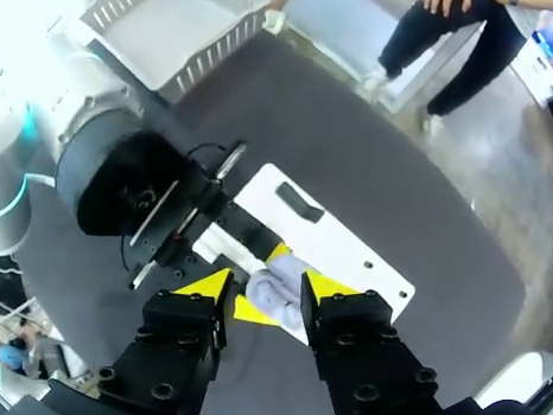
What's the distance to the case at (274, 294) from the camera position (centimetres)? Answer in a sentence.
In this image, the depth of the case at (274, 294) is roughly 14.6 cm.

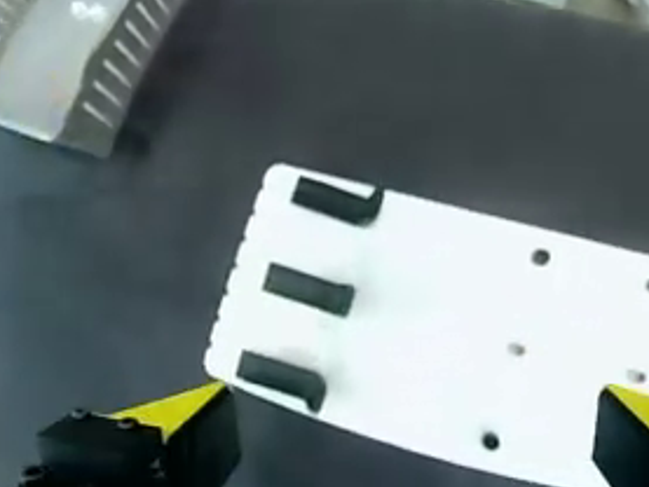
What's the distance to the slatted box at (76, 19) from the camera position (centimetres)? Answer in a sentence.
In this image, the depth of the slatted box at (76, 19) is roughly 48.8 cm.

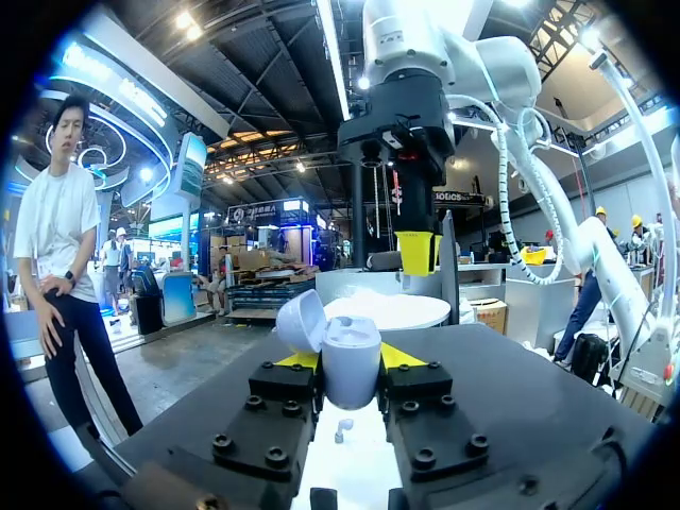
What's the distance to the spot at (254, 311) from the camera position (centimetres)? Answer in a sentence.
In this image, the depth of the spot at (254, 311) is roughly 279.0 cm.

